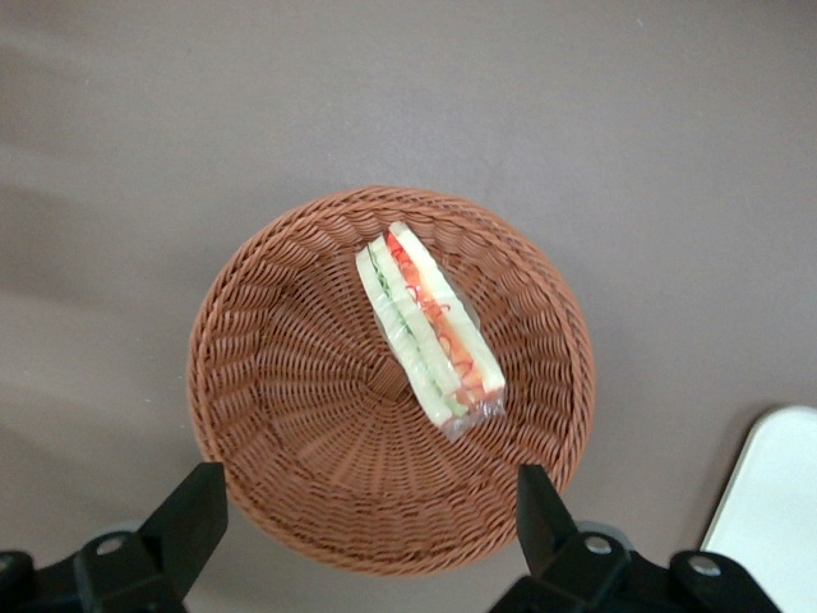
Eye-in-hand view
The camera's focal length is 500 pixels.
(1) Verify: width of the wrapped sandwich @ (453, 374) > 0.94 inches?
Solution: yes
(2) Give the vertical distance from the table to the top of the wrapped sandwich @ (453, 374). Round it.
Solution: 5 inches
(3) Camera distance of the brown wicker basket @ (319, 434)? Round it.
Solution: 16 inches
